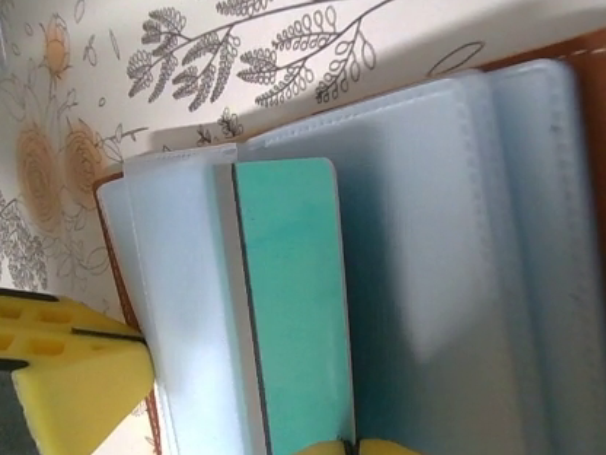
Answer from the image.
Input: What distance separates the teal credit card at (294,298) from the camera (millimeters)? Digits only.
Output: 97
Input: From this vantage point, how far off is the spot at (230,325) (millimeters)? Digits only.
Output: 126
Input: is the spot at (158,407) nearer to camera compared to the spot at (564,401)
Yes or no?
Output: No
